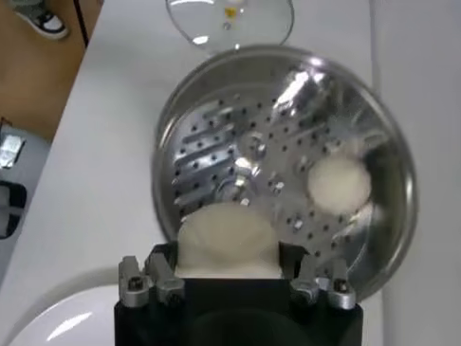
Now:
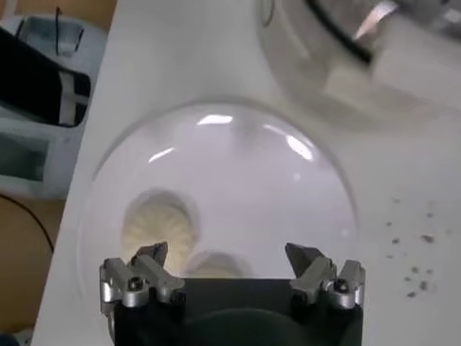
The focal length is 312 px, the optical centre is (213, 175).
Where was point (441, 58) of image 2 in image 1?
hidden
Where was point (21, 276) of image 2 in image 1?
out of view
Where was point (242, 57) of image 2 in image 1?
[143, 230]
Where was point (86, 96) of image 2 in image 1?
[21, 207]
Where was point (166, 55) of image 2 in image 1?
[77, 230]
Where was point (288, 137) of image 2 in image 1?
hidden
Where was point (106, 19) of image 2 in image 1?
[52, 120]
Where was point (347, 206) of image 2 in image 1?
out of view
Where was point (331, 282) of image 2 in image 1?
on the gripper
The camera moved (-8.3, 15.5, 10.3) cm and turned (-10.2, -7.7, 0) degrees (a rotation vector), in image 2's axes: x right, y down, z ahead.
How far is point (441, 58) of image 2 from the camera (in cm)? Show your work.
In image 1: hidden, so can't triangulate
Depth by eye ≈ 20.5 cm
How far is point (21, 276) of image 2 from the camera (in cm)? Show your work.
In image 1: out of view, so can't triangulate
Depth by eye ≈ 107.7 cm
